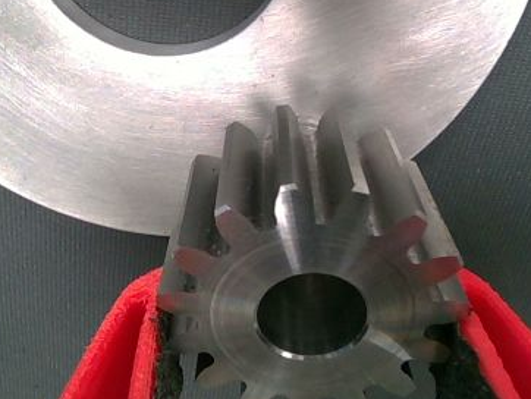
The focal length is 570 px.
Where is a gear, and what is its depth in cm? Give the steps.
Location: (311, 266)
Edge pixels: (178, 228), (462, 313)
Span in the image = sqrt((462 - 178)**2 + (313 - 228)**2) = 296 px
Real span ~ 4.0 cm
Distance = focal length * real span / span in the image = 570 * 4.0 / 296 = 7.7 cm
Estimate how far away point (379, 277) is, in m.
0.074
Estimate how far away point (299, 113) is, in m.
0.112
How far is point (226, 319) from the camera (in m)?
0.078
